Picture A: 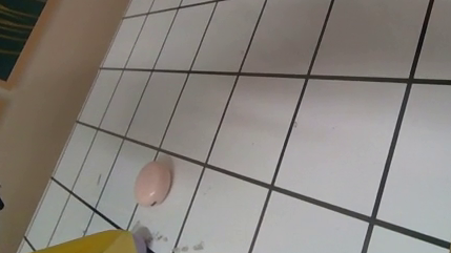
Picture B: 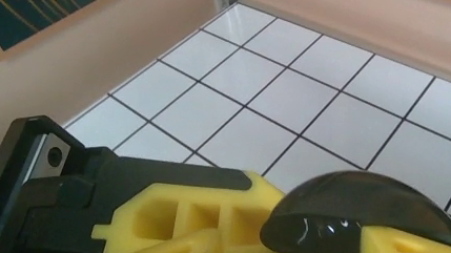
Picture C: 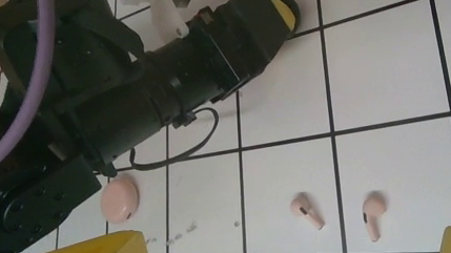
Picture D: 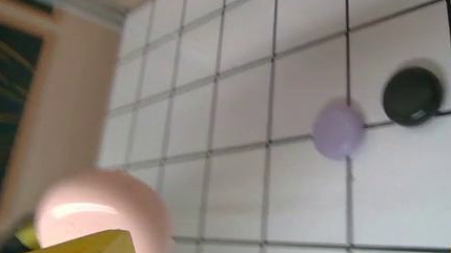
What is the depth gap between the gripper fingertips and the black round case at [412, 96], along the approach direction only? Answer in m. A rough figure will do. 0.22 meters
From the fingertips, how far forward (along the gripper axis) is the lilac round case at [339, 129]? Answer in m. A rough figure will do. 0.24 meters
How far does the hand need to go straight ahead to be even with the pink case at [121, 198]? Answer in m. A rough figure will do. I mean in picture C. 0.29 meters
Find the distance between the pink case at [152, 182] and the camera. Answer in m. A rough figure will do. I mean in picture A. 0.44 meters
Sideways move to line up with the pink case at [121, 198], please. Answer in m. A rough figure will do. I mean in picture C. left 0.18 meters
